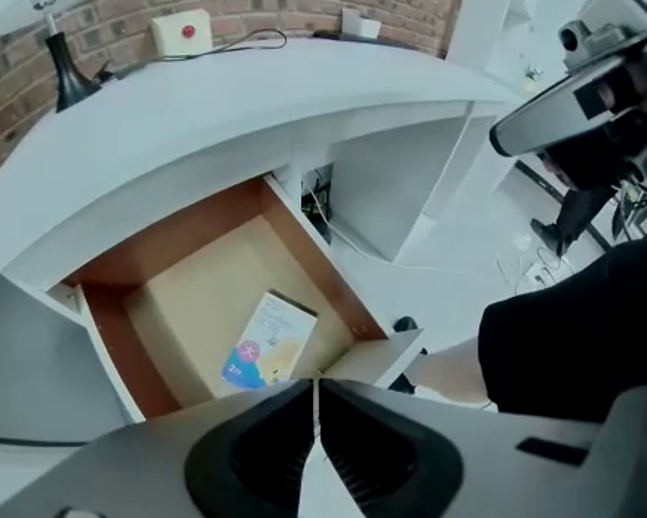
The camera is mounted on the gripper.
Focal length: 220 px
Is the drawer seen at (x=109, y=337) nearer to the point the photo was taken from than point (x=343, y=339)? Write 1 for yes and 0 for no.
1

Give me the depth of point (x=190, y=383). Round it.
The camera depth at point (x=190, y=383) is 10 inches.

I need to know which of point (x=422, y=192) and point (x=414, y=299) is farther from the camera.
Comparing how far point (x=422, y=192) and point (x=414, y=299) are from the camera, the farther is point (x=414, y=299).

